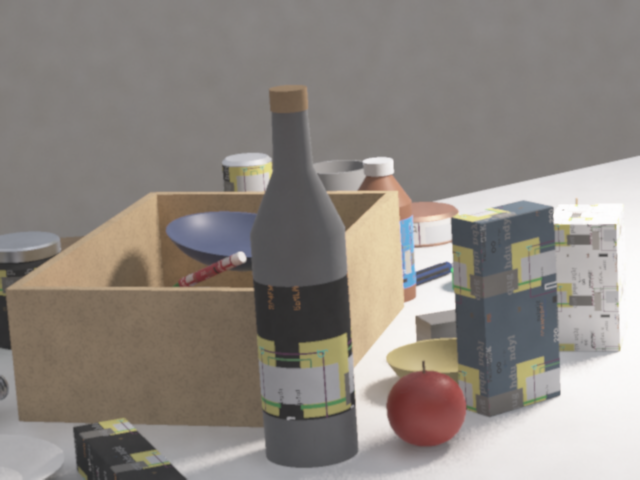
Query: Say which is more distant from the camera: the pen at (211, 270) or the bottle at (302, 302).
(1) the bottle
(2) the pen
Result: (2)
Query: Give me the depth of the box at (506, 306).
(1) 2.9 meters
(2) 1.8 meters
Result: (2)
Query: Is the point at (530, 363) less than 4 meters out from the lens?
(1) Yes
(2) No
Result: (1)
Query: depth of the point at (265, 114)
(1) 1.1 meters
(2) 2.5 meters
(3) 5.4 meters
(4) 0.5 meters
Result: (3)
